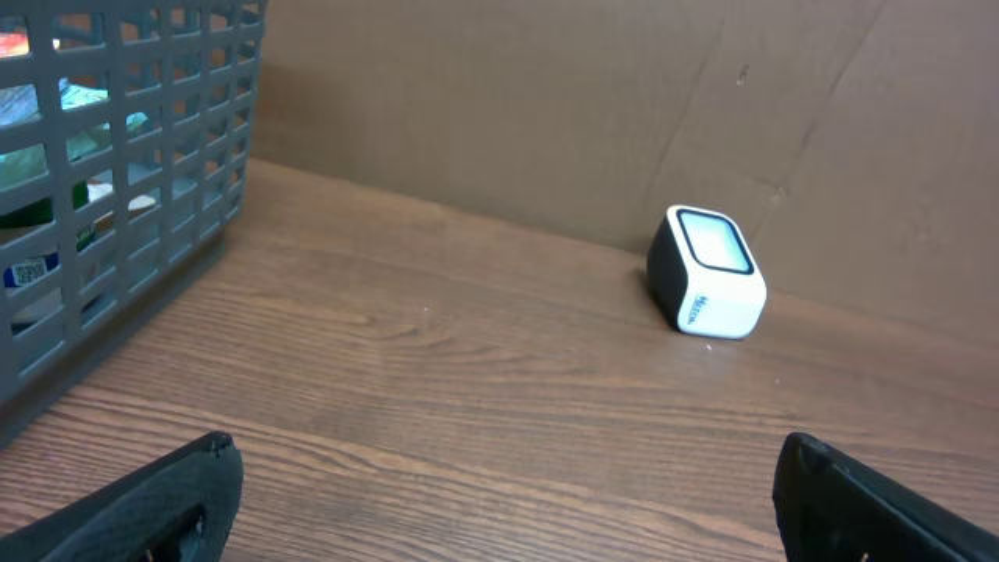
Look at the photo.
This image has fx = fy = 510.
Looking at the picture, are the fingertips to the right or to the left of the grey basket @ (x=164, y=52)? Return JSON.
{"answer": "right"}

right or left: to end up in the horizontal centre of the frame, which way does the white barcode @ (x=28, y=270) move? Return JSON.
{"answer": "right"}

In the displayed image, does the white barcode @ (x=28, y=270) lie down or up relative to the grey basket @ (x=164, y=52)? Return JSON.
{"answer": "down"}

